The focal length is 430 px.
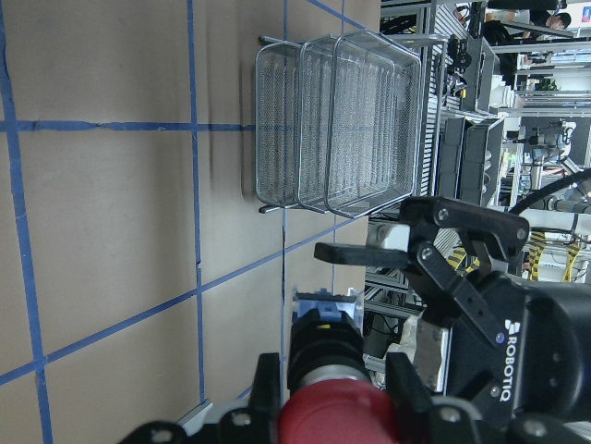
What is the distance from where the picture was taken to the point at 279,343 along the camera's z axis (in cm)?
88.6

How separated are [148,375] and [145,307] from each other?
9.8cm

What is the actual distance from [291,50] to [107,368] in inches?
21.14

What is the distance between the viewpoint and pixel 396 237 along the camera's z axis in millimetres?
197

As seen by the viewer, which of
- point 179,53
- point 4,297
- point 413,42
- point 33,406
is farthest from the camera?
point 413,42

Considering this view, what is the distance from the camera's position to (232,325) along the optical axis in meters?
0.734

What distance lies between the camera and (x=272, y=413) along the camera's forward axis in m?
0.113

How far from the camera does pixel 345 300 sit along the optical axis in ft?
0.614

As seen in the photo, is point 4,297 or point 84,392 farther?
point 84,392

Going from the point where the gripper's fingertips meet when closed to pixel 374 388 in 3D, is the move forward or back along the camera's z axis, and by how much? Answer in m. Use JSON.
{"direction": "back", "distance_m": 0.031}

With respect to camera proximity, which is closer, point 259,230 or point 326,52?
point 326,52

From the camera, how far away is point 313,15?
82.8cm

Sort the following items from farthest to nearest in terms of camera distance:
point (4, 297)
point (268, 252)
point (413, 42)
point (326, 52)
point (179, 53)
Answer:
point (268, 252), point (413, 42), point (326, 52), point (179, 53), point (4, 297)

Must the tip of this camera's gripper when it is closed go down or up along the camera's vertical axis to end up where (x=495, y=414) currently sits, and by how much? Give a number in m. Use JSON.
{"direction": "down", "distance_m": 0.034}

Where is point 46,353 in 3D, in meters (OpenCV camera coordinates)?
(-0.265, 0.137, 0.450)

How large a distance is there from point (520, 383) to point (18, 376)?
1.485ft

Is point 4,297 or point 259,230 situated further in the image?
point 259,230

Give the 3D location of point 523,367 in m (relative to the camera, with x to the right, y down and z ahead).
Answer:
(0.110, 0.070, 0.210)

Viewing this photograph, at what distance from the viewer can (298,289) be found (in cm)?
92.0

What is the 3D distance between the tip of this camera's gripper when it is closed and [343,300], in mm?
37

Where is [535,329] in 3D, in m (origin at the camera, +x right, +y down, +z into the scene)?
(0.115, 0.052, 0.208)

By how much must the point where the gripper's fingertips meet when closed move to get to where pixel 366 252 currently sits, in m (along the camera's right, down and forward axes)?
(0.018, -0.045, 0.033)

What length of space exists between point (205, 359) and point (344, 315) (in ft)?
1.856

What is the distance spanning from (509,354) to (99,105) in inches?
17.77

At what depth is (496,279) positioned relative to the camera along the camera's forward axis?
0.206m

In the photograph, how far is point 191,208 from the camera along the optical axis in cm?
61.0

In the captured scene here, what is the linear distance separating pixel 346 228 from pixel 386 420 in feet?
3.301
